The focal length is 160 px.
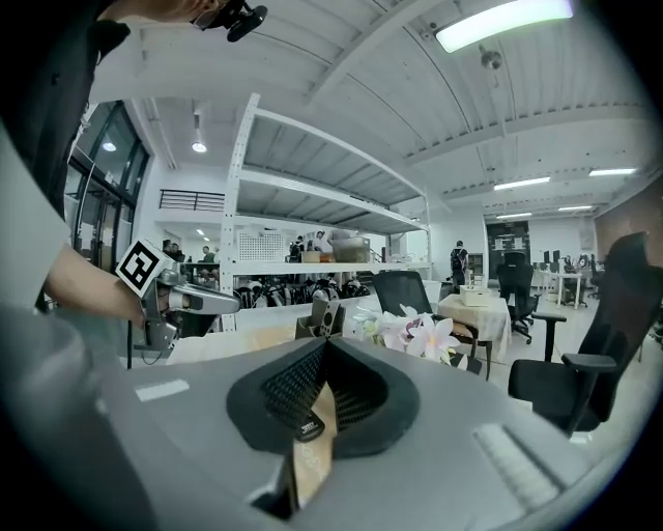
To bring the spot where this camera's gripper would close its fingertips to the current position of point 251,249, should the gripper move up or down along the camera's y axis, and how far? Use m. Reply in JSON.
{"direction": "up", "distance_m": 0.116}

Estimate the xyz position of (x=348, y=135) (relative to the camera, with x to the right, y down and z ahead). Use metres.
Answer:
(0.302, -1.807, 1.928)

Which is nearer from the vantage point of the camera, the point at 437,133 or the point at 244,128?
the point at 244,128

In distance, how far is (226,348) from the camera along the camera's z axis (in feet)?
1.360

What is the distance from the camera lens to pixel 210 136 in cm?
337.6

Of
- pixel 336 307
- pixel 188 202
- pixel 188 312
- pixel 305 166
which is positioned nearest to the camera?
pixel 188 312

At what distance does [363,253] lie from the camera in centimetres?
142.4

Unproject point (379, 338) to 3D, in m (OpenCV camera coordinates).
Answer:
(0.071, 0.109, 0.196)

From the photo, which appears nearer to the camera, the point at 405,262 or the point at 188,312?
the point at 188,312

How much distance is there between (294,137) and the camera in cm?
87.7

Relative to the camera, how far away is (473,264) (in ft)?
11.255

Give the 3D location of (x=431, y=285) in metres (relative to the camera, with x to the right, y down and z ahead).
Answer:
(1.040, 0.265, 1.396)

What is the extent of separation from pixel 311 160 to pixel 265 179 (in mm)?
655

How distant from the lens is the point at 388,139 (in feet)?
6.400

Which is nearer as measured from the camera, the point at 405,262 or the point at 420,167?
the point at 405,262

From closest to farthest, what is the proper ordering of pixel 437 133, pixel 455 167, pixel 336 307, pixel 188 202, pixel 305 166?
pixel 336 307 < pixel 305 166 < pixel 437 133 < pixel 455 167 < pixel 188 202

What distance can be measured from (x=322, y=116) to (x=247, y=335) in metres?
2.357

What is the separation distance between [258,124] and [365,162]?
83.7 cm

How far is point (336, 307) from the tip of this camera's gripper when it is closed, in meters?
0.286

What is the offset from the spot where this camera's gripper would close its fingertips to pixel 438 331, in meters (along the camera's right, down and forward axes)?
(0.163, 0.048, 0.076)

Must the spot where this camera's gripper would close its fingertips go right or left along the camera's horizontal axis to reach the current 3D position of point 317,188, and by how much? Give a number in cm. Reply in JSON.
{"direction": "left", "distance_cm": 5.1}

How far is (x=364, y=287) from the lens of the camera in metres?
2.081

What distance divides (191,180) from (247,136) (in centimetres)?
705.0

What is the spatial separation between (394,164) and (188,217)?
7.193 meters

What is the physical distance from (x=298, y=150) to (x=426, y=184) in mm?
3222

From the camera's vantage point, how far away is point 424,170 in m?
2.590

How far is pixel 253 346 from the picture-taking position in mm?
448
